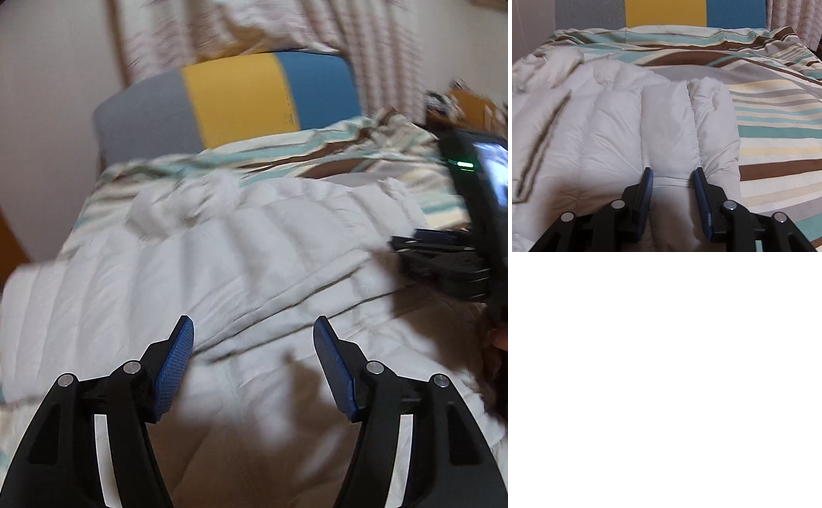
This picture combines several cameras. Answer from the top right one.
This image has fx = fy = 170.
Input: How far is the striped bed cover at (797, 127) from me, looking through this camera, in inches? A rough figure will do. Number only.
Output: 7
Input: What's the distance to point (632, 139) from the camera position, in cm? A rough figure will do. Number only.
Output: 12
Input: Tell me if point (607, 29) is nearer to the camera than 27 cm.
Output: no
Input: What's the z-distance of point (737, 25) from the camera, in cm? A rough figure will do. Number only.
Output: 71
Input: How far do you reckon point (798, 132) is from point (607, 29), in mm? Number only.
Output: 800
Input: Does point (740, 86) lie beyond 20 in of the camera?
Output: no
